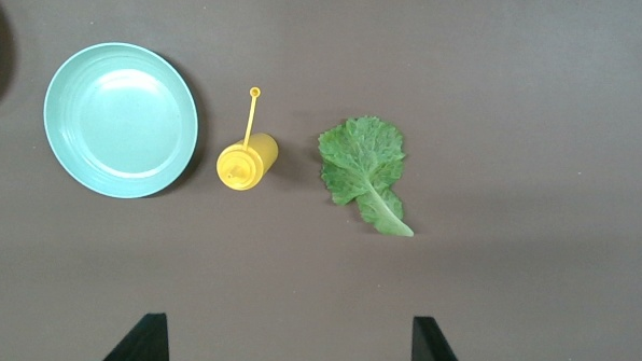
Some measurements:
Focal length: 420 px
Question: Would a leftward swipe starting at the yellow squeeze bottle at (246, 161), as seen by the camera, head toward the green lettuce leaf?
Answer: no

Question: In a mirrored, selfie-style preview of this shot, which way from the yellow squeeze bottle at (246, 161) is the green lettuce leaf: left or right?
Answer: left

